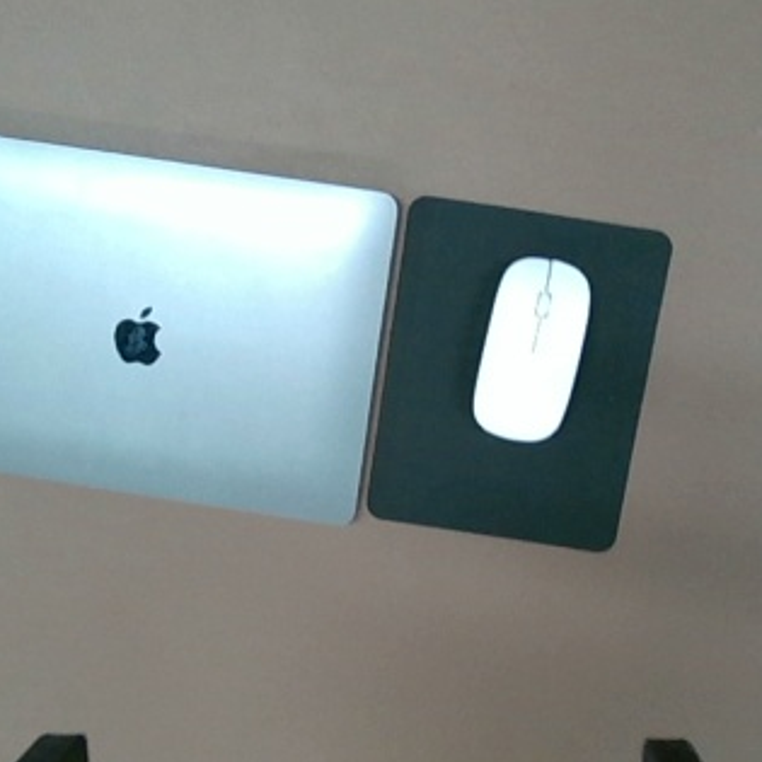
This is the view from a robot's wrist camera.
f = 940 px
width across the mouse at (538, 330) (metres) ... 0.06
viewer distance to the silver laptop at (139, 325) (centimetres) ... 59
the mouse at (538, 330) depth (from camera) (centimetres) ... 58
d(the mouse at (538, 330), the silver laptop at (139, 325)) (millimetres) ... 251
